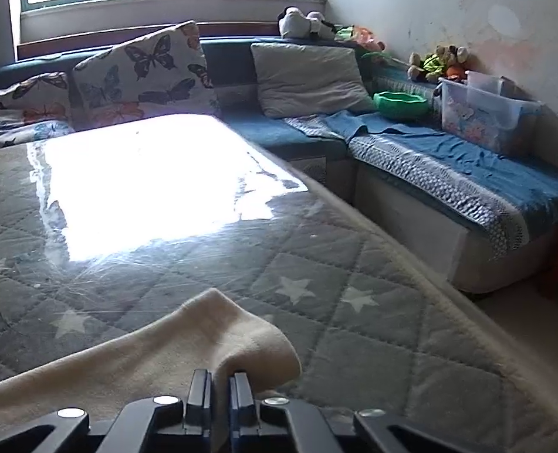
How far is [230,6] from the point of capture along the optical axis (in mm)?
2706

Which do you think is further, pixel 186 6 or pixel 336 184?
pixel 186 6

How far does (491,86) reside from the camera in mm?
1676

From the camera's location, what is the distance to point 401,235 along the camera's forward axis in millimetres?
1608

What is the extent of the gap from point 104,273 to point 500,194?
1.341 metres

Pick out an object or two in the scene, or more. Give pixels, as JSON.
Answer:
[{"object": "glass-topped table", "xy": [172, 234]}]

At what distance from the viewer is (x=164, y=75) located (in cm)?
188.9

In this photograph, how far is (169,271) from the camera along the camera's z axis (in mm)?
265

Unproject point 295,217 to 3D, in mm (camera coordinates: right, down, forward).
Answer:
(13, -7, 341)

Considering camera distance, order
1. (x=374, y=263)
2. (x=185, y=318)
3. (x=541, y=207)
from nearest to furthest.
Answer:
(x=185, y=318)
(x=374, y=263)
(x=541, y=207)

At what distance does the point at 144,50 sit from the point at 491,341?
6.475ft

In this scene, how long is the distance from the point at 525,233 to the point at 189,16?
2.374m

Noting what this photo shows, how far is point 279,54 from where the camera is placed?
214.0 centimetres

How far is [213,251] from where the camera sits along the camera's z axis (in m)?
0.289

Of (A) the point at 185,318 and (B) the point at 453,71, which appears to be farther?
(B) the point at 453,71

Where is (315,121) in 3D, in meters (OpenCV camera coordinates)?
(0.178, -0.490, 1.983)

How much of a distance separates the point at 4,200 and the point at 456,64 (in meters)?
2.166

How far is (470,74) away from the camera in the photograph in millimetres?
1748
